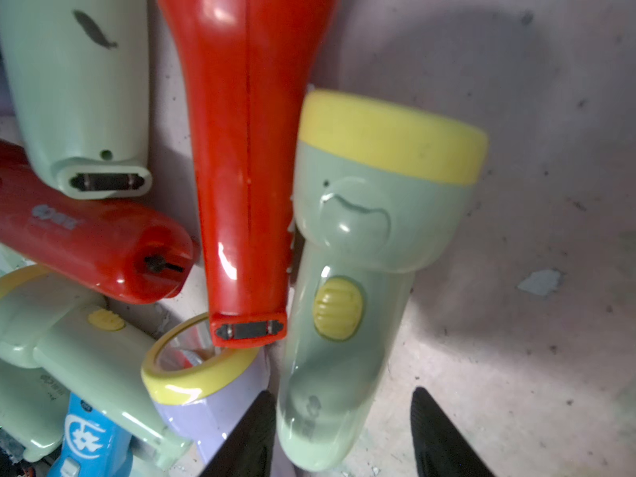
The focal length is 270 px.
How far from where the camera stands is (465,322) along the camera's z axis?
10.1cm

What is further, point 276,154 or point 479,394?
point 479,394

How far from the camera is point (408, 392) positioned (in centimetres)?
11.9

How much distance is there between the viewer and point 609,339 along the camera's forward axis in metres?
0.085

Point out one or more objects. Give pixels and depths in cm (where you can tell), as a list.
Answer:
- pale green flashlight (348, 247)
- red flashlight (249, 165): 7.4 cm

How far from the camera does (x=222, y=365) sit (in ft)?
0.336

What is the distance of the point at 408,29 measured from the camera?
8.3 cm

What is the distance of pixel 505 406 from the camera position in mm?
104

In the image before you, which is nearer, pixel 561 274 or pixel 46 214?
pixel 561 274

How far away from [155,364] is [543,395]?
154mm

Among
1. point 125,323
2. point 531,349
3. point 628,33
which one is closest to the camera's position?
point 628,33

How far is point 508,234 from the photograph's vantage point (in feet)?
0.288

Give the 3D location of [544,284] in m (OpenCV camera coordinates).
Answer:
(0.079, 0.015, 0.088)

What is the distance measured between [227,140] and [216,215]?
0.066 feet

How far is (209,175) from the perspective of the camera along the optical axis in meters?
0.077

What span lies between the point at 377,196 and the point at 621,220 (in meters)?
0.082

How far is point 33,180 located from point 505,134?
172mm

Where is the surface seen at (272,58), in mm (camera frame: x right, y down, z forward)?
(-11, -40, 66)
